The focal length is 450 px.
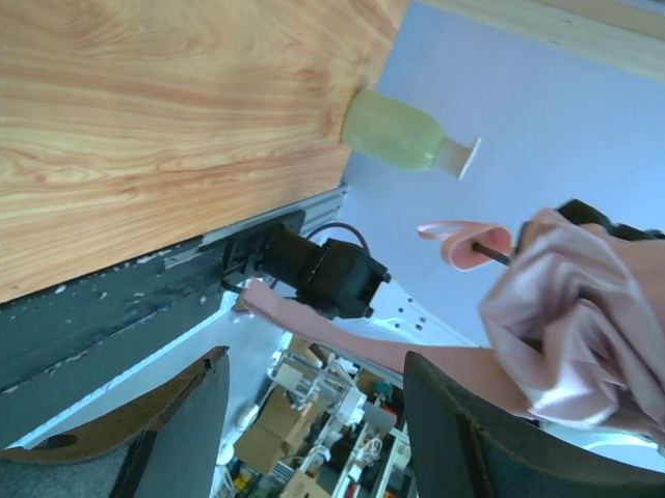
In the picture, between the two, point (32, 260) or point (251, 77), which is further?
point (251, 77)

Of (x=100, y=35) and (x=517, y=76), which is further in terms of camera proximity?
(x=517, y=76)

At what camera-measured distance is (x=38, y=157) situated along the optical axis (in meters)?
0.212

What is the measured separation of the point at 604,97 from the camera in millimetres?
596

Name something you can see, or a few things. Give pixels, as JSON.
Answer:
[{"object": "canopy", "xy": [616, 332]}]

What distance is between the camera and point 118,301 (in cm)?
32.0

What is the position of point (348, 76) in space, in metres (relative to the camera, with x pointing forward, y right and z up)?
(0.511, 0.018, 0.196)

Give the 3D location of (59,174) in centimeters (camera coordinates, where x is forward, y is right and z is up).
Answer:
(22.7, -14.4, 3.9)

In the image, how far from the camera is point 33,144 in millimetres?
208

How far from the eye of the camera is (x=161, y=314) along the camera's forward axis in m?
0.379

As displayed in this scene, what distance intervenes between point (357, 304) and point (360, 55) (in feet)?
0.921

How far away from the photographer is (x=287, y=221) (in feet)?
1.727

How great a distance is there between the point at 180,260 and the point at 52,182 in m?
0.155

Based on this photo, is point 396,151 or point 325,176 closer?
point 396,151

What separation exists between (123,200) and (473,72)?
19.85 inches

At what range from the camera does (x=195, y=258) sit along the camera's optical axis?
394 millimetres

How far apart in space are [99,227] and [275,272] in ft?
0.766

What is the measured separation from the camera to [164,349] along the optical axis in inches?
16.42
